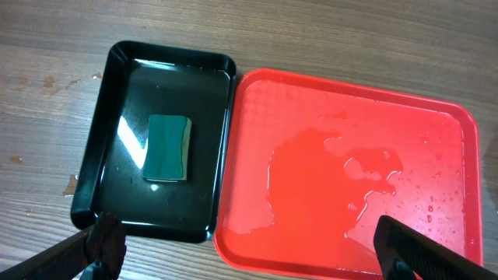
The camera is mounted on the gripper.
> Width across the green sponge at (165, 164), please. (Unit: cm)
5.5 cm.
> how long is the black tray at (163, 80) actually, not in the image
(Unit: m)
0.277 m.
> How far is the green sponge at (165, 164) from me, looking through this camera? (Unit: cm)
34.9 cm.
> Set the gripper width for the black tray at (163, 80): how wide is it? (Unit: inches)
7.3 in.
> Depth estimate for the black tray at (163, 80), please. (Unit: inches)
15.7 in.
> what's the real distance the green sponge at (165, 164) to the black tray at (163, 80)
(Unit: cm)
13.8 cm.
